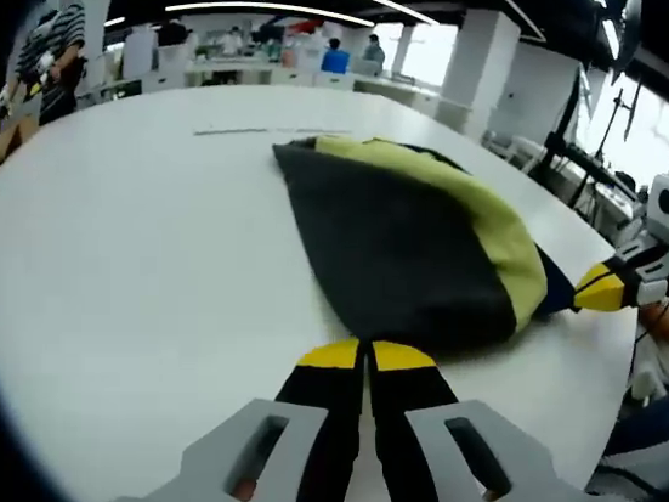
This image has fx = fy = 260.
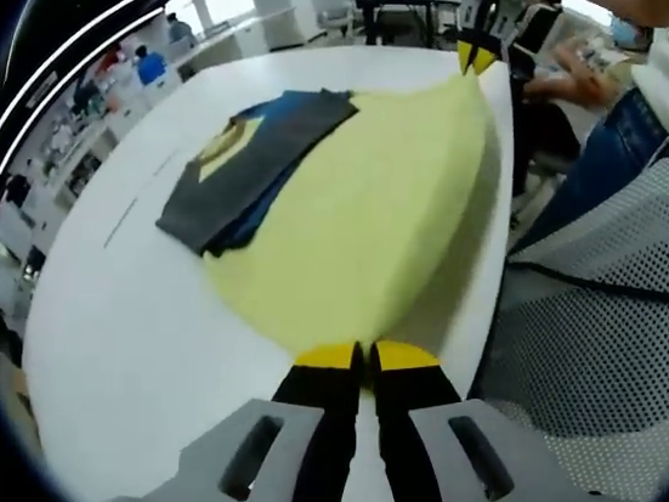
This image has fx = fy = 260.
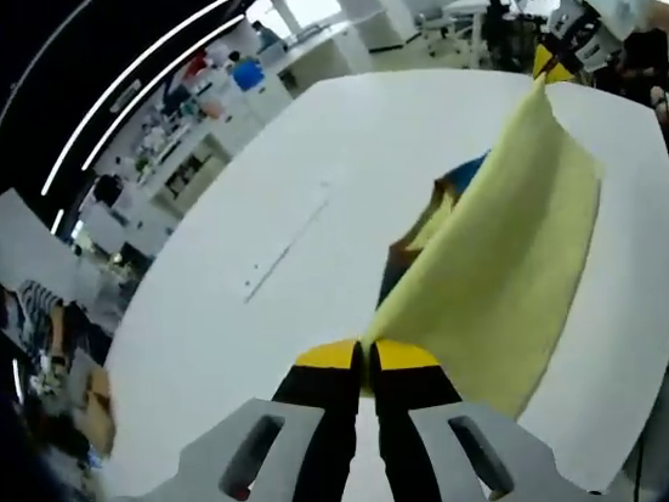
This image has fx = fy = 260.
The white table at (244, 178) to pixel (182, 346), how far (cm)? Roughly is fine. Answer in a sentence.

The estimated distance from pixel (182, 346) to the white table at (244, 178) is 49 cm.

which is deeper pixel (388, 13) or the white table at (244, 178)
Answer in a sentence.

Of pixel (388, 13) and the white table at (244, 178), the camera is farther from pixel (388, 13).

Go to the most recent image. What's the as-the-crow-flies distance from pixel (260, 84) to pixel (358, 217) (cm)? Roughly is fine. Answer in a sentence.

Between pixel (260, 84) and pixel (358, 217), the distance is 217 cm.

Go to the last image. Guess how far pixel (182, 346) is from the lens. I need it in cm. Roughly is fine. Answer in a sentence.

Judging by eye, pixel (182, 346) is 47 cm from the camera.

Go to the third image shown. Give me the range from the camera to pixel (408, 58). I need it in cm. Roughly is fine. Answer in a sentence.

Relative to the camera, pixel (408, 58) sits at a depth of 247 cm.

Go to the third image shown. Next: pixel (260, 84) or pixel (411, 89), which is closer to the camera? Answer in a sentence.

Comparing pixel (260, 84) and pixel (411, 89), the smaller distance from the camera belongs to pixel (411, 89).

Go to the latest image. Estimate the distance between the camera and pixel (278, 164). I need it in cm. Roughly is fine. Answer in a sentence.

The z-distance from the camera to pixel (278, 164) is 64 cm.

